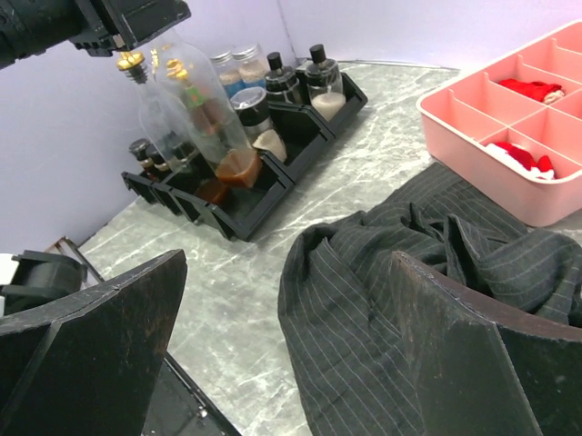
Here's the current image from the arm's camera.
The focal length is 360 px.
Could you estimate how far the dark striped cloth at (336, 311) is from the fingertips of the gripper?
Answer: It measures 9.7 in.
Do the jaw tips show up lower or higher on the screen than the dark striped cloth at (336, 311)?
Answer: In the frame, the jaw tips appear higher than the dark striped cloth at (336, 311).
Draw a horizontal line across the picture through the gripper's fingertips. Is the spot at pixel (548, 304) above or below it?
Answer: The spot at pixel (548, 304) appears below the gripper's fingertips in the picture.
